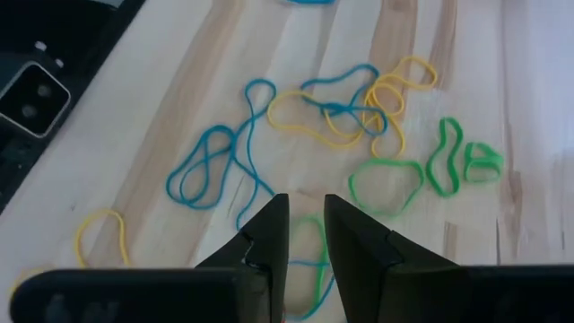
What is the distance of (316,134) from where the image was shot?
252 mm

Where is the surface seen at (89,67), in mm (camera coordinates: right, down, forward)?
(-172, -81, 254)

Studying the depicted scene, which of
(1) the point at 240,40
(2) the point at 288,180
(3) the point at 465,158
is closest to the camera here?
(2) the point at 288,180

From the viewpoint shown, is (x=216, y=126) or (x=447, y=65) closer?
(x=216, y=126)

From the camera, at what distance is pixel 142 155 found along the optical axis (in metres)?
0.230

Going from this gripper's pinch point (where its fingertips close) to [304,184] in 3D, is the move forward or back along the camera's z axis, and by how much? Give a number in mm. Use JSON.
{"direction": "forward", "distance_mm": 125}

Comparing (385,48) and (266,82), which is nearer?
(266,82)

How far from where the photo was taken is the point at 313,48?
0.288 m

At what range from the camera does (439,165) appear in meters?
0.252

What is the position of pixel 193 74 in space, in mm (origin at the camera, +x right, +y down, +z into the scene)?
(-83, -77, 263)

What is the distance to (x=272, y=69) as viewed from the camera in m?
0.273

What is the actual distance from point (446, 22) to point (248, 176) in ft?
0.914

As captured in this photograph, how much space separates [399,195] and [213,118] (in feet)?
0.549

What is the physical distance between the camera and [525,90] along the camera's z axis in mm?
294

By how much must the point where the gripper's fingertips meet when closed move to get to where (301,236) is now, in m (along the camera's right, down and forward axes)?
(0.002, 0.039, 0.109)

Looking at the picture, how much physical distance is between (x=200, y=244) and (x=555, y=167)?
12.41 inches

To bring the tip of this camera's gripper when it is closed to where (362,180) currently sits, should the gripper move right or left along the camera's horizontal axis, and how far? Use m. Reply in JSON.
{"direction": "right", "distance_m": 0.053}

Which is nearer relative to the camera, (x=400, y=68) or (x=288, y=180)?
(x=288, y=180)

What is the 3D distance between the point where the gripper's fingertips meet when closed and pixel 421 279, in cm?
6.0

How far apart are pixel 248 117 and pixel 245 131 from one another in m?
0.013

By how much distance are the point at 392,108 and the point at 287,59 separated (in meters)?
0.109

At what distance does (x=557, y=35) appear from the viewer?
0.329 metres

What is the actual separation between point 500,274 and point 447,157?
0.248m

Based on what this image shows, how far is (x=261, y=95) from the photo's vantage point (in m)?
0.261

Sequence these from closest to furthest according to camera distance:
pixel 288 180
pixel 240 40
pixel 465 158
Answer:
pixel 288 180
pixel 465 158
pixel 240 40

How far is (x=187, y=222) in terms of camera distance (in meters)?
0.214

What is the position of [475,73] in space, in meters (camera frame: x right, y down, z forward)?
(0.195, -0.089, 0.296)
